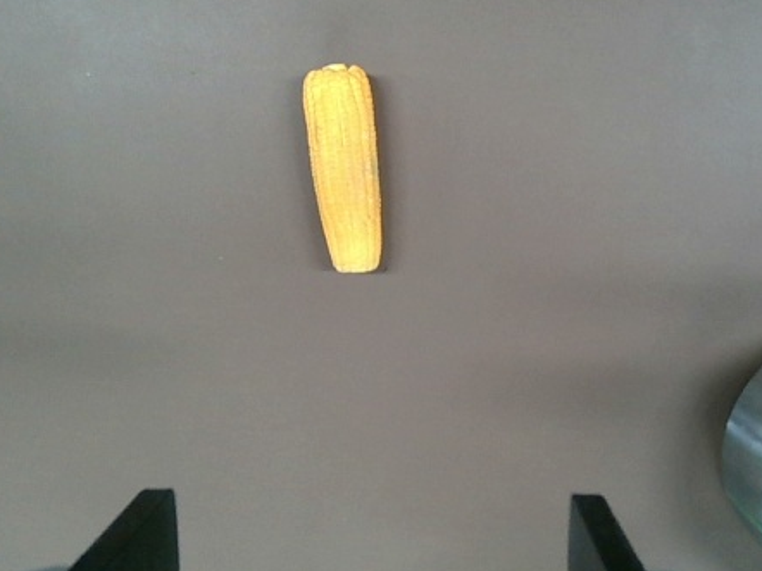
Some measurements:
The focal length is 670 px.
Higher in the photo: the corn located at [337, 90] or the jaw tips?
the corn located at [337, 90]
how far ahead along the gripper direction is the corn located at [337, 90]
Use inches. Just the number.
13.0
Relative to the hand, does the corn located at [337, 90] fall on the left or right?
left
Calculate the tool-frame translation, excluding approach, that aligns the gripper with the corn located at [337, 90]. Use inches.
left by 1.9, up by 5.8
